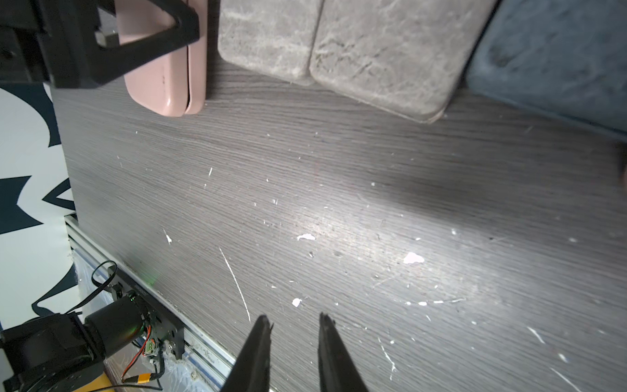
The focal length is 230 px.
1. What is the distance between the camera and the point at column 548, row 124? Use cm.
10.6 cm
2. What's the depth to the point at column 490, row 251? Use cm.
12.7 cm
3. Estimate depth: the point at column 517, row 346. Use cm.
13.1 cm
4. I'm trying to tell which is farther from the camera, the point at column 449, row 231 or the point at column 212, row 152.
the point at column 212, row 152
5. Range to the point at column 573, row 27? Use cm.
7.4 cm
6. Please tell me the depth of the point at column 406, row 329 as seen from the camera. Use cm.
16.0 cm
